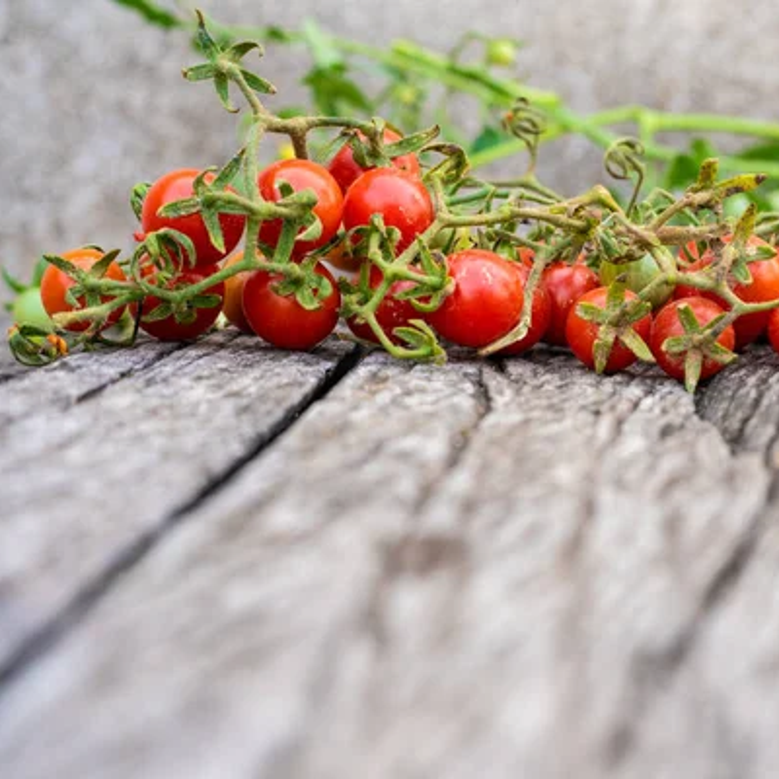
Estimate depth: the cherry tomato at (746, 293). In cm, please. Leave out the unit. 45.7
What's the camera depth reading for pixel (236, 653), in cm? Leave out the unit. 28.2
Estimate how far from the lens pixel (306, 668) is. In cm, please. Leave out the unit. 27.9
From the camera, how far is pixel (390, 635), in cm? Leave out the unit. 28.6
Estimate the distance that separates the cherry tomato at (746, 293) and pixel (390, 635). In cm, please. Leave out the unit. 19.7
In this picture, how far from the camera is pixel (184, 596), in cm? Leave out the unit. 29.4
